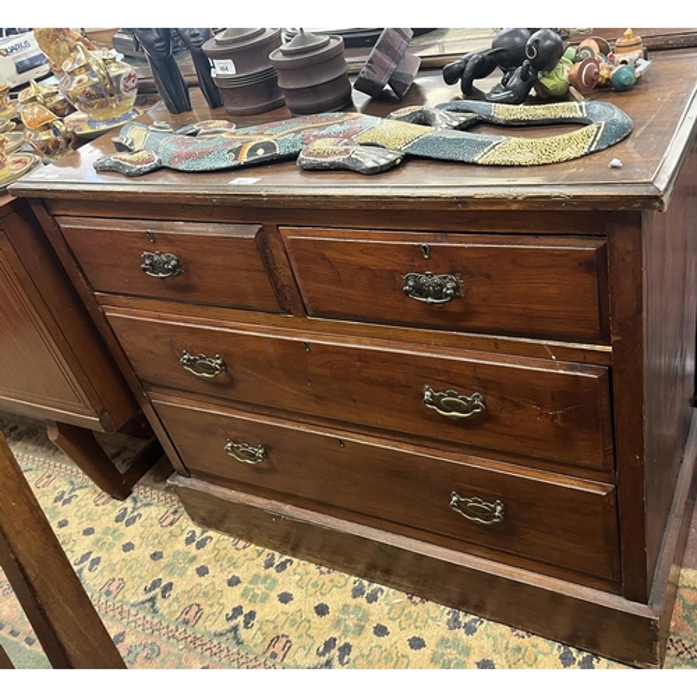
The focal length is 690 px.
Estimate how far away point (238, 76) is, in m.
1.181
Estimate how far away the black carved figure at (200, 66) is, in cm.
128.7
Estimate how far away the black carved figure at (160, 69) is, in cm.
128.5
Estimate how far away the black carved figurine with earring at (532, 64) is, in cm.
92.4
